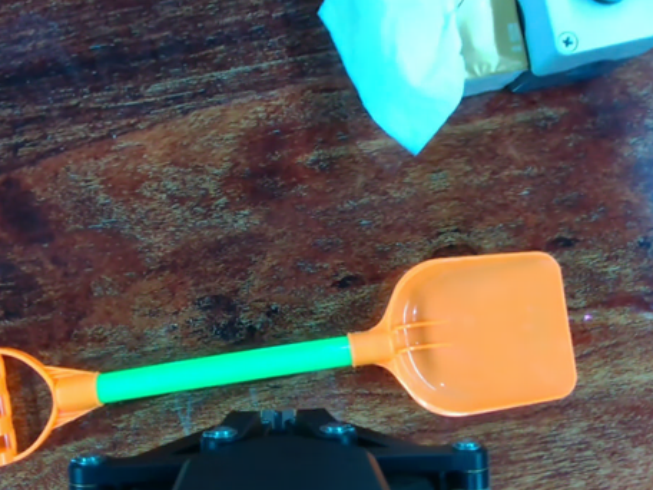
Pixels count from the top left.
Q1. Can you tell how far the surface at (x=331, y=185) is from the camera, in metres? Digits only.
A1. 0.451

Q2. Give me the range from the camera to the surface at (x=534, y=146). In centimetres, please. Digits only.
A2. 46.2

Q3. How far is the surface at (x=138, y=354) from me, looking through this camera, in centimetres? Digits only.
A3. 43.6

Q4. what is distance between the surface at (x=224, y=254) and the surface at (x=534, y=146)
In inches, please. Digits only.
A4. 9.0

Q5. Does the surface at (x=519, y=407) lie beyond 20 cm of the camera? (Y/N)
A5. Y

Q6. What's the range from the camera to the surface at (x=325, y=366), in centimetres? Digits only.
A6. 41.8

